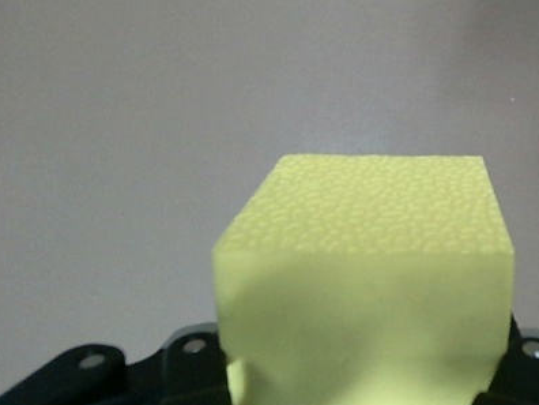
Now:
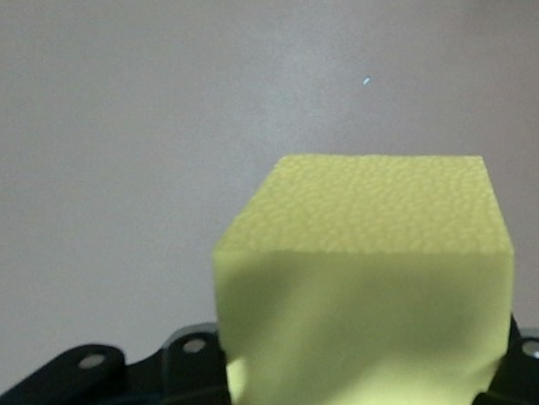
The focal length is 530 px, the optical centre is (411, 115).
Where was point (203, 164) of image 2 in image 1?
hidden
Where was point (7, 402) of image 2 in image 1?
on the gripper
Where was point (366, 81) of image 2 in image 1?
hidden
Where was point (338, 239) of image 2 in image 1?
moved
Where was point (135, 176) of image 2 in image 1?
hidden
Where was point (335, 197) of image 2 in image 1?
moved
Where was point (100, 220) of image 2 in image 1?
out of view
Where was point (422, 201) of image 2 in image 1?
moved
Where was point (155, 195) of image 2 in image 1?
out of view
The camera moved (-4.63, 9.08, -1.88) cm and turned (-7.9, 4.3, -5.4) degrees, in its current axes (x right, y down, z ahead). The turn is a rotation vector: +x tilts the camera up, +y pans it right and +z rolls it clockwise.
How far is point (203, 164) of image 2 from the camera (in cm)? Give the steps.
Match in image 1: hidden, so can't triangulate
Depth ≈ 44.6 cm
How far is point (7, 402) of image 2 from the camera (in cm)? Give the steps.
Match in image 1: it moves with the camera, so can't triangulate
Depth ≈ 9.4 cm
